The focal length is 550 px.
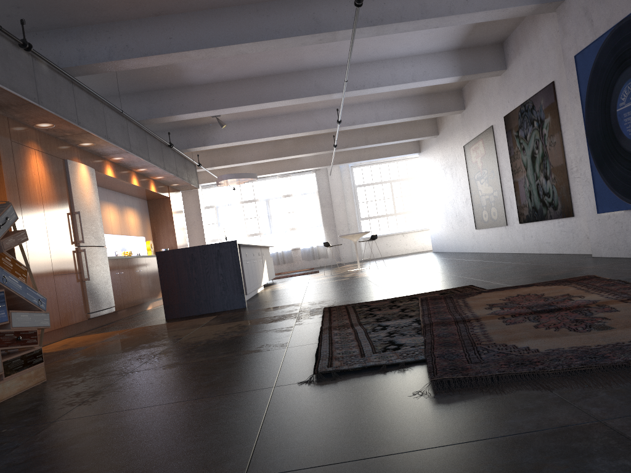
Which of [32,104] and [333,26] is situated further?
[333,26]

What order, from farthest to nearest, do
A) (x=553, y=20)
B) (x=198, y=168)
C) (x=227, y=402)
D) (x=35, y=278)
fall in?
(x=198, y=168)
(x=553, y=20)
(x=35, y=278)
(x=227, y=402)

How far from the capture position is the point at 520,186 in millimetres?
10348

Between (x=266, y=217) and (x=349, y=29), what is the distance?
573 inches

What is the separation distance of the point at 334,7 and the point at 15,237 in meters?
5.07

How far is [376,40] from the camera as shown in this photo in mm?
9109

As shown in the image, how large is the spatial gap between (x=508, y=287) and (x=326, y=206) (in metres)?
16.4

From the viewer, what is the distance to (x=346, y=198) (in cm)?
2148

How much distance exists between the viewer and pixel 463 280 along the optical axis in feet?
22.6

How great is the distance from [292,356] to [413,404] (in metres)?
1.50

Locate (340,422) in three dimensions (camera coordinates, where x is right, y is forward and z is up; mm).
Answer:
(7, 2032, -650)

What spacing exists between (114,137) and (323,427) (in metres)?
7.67

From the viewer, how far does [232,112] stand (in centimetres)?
1031

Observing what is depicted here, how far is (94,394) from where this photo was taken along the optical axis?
127 inches

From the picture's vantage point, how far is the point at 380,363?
9.28 ft

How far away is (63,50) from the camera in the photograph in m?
7.05

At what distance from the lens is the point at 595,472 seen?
136cm

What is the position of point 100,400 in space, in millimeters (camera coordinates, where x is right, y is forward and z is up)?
(-1324, 3031, -846)

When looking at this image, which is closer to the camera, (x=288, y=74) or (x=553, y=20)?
(x=553, y=20)

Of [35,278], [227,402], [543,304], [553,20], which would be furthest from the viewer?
[553,20]

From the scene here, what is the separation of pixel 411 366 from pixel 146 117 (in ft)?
28.5

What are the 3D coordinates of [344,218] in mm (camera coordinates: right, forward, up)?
(211, 21359, 1155)

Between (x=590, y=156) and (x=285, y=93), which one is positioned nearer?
(x=590, y=156)
